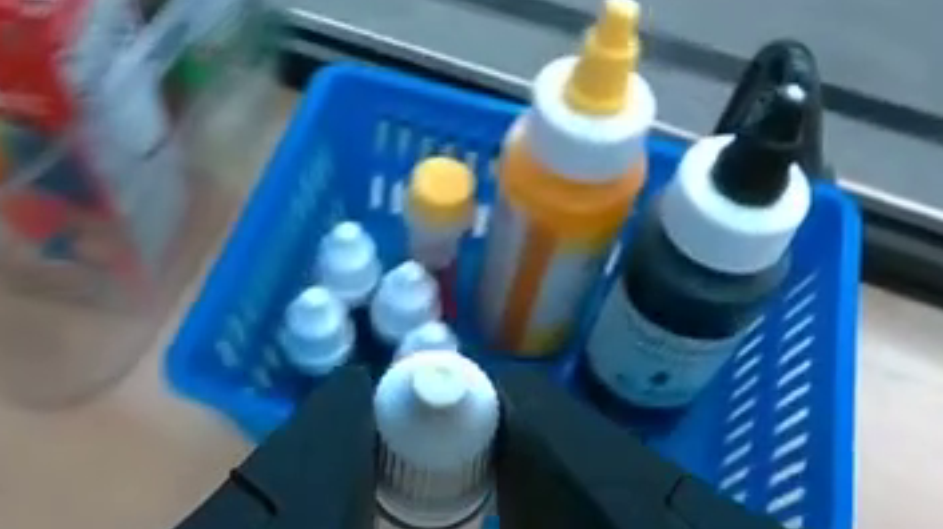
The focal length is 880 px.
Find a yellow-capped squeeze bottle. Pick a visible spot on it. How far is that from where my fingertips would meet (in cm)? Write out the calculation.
Where the fingertips would meet: pixel (452, 417), depth ≈ 10.9 cm
Yellow-capped squeeze bottle: pixel (559, 199), depth ≈ 20.4 cm
Ahead = object depth - fingertip depth = 20.4 - 10.9 = 9.5 cm
Right of the fingertips ≈ 3.4 cm
Down from the fingertips ≈ -3.5 cm
Straight-line distance = sqrt(ahead^2 + right^2 + down^2) = sqrt(9.5^2 + 3.4^2 + (-3.5)^2) = 10.7 cm
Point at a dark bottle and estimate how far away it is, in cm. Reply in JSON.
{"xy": [690, 271], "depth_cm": 19.7}
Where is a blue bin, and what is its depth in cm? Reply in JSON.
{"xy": [813, 410], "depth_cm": 21.0}
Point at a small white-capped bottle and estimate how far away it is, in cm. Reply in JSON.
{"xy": [431, 431], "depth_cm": 9.4}
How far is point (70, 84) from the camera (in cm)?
19.4
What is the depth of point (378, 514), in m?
0.102
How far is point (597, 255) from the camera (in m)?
0.220
